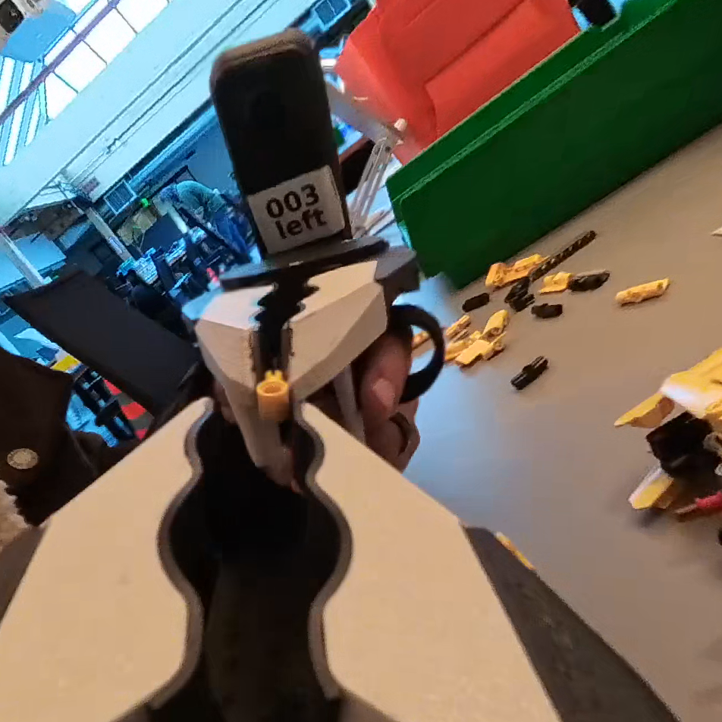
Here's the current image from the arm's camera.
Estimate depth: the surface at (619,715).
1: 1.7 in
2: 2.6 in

2

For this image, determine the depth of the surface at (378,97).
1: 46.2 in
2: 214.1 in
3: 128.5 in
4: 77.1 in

1

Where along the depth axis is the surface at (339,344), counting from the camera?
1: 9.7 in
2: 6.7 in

2

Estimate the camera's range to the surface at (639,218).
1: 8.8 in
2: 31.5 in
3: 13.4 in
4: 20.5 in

4

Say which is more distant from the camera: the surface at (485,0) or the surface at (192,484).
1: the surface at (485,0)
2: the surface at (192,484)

1

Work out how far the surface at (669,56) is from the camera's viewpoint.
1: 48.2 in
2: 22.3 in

2

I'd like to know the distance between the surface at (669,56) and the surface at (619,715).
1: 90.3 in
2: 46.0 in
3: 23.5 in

3

